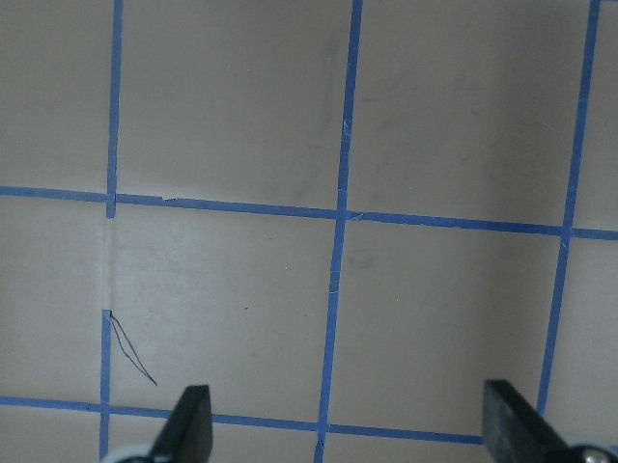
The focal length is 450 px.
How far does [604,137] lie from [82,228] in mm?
558

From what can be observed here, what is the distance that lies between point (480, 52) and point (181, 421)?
1.495 feet

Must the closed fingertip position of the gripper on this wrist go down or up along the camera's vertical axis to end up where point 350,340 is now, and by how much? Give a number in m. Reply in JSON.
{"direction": "down", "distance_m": 0.062}

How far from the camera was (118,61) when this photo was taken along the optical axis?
0.463m

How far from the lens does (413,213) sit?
0.475 m

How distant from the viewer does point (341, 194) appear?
47.4cm

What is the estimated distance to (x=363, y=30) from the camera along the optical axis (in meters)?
0.455

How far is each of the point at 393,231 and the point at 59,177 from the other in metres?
0.361

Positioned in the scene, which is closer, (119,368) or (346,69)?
(346,69)

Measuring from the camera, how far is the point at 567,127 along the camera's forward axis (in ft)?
1.511

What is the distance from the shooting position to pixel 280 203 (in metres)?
0.477

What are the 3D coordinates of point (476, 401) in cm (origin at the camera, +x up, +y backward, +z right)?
(-18.9, -49.7, 18.3)

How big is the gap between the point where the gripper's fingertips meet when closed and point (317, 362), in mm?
347

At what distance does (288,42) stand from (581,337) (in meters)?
0.442

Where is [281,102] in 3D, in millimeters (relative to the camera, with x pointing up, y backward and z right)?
(133, -465, -31)

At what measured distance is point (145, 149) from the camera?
0.473 meters

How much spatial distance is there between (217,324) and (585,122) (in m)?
0.442

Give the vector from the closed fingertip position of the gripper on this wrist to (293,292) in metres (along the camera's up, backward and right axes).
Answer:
(-0.009, -0.327, -0.031)

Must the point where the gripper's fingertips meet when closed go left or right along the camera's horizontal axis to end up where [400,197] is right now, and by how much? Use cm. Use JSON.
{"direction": "right", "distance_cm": 8.2}

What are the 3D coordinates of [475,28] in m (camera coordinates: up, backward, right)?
(0.205, -0.452, 0.166)

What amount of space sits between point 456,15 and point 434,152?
0.137m

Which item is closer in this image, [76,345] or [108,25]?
[108,25]

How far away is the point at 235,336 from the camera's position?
49.5cm

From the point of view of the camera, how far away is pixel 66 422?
511 millimetres
